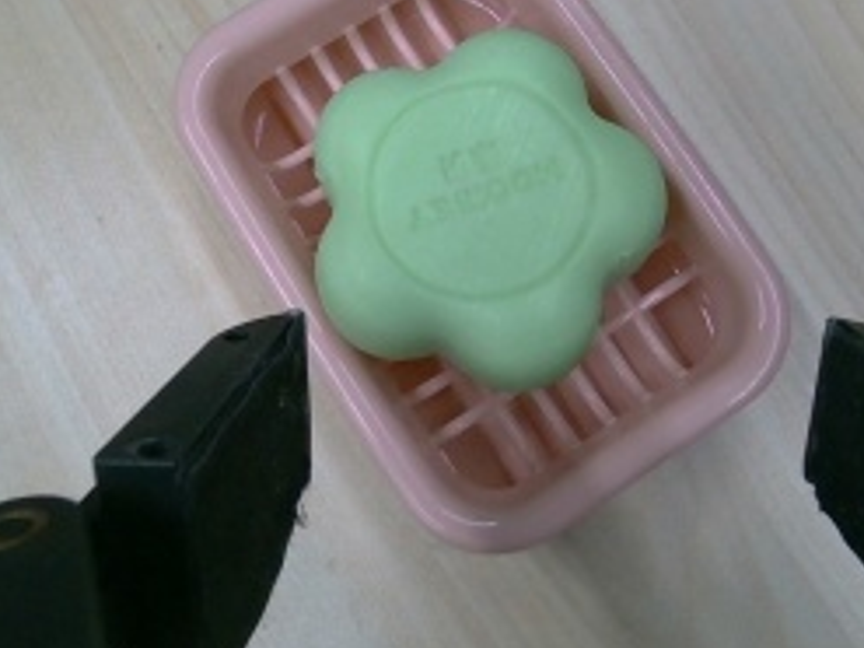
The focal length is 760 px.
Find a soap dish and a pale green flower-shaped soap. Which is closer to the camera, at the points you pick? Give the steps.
Soap dish: pixel (505, 464), depth ≈ 15.7 cm
Pale green flower-shaped soap: pixel (494, 190), depth ≈ 12.9 cm
Depths: 12.9 < 15.7
Answer: pale green flower-shaped soap
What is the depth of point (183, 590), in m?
0.067
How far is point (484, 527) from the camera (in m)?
0.141
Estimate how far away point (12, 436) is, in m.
0.177
